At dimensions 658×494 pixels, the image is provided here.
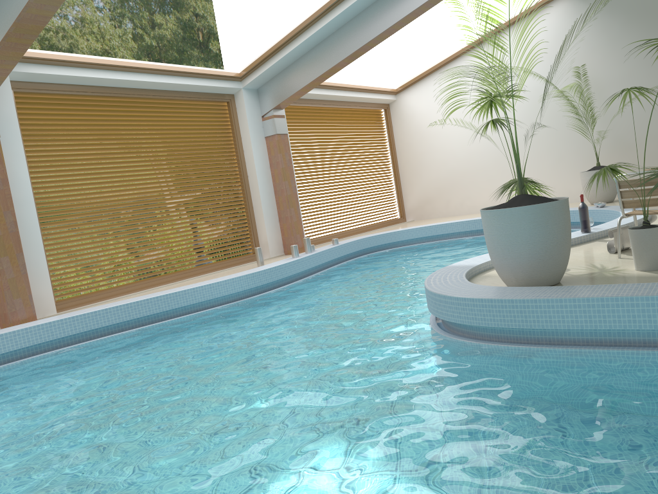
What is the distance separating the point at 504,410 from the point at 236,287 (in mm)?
5216

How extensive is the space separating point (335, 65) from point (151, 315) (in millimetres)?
4970

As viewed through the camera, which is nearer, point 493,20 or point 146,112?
point 493,20

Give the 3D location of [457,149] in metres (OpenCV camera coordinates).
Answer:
(3.03, -2.30, 13.48)

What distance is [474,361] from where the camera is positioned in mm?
3672

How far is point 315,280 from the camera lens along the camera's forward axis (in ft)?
28.0

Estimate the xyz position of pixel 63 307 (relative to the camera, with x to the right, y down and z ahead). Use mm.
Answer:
(-3493, 800, 7509)

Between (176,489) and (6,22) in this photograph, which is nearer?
(176,489)

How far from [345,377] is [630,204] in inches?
121

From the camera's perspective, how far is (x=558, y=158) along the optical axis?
12135 millimetres

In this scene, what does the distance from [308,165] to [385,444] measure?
9.77 meters

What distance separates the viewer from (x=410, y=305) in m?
5.67

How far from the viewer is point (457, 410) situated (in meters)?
2.95

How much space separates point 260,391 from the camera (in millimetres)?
3761

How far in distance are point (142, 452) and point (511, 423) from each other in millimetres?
1917

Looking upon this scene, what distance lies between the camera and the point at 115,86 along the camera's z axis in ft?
27.3

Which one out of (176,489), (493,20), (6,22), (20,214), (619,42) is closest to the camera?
(176,489)

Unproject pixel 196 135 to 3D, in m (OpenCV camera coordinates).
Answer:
(-2.28, -1.92, 9.83)

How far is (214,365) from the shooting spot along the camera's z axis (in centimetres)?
459

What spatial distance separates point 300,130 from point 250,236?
294cm

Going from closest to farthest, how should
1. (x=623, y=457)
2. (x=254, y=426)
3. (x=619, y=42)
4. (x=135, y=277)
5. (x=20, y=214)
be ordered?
1. (x=623, y=457)
2. (x=254, y=426)
3. (x=20, y=214)
4. (x=135, y=277)
5. (x=619, y=42)

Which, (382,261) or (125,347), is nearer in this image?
(125,347)

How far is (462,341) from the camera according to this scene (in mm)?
4167
